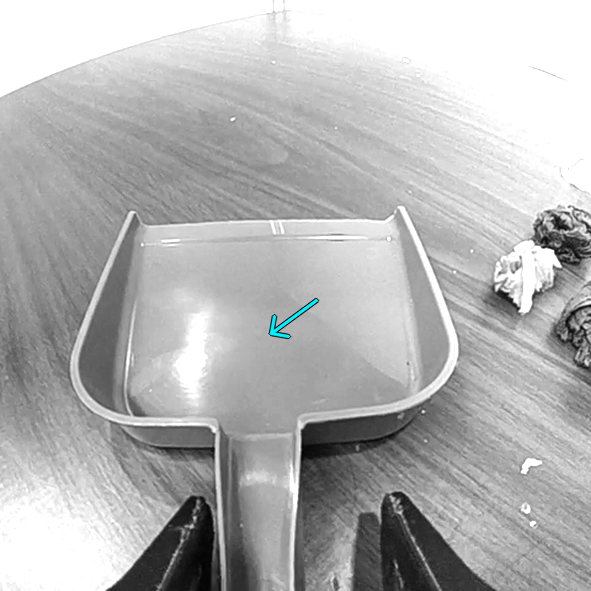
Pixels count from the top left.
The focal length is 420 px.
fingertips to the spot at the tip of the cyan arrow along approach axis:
0.06 meters
